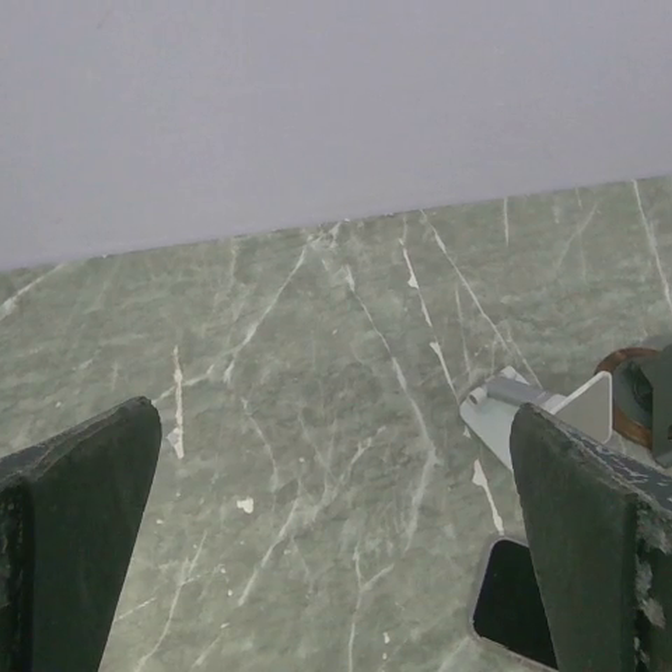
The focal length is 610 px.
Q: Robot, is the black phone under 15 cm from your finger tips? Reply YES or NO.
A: NO
